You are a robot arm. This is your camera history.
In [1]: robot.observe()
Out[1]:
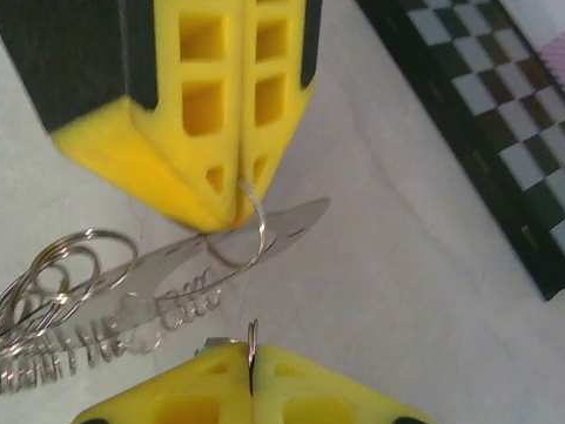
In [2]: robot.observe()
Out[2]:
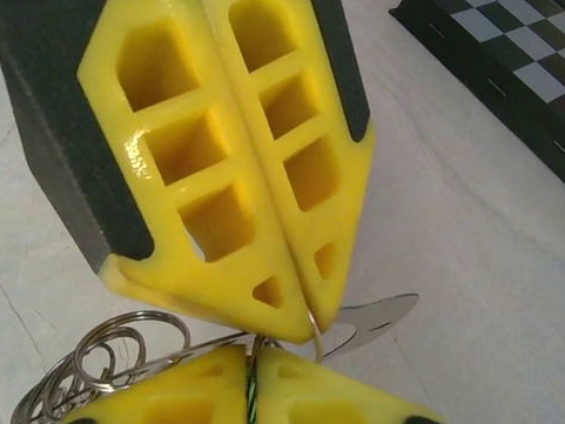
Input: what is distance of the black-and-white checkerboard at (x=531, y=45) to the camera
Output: 17.9 inches.
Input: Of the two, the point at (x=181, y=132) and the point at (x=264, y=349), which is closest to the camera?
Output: The point at (x=181, y=132).
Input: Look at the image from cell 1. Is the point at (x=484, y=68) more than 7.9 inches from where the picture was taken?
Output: Yes.
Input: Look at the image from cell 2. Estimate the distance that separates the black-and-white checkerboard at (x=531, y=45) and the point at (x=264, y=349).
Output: 18.7 inches.
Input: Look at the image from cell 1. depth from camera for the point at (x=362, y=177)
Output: 15.4 inches.
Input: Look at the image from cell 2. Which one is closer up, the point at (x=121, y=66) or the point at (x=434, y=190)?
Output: The point at (x=121, y=66).
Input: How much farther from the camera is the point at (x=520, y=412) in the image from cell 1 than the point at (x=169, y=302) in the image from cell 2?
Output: 12.1 inches.
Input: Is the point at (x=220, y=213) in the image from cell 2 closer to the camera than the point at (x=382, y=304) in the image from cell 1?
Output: Yes.
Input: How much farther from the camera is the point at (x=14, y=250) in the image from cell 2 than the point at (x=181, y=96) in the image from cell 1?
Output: 6.7 inches.
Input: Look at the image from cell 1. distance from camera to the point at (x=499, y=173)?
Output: 17.0 inches.
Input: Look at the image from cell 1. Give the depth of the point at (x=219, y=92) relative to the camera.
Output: 3.4 inches.
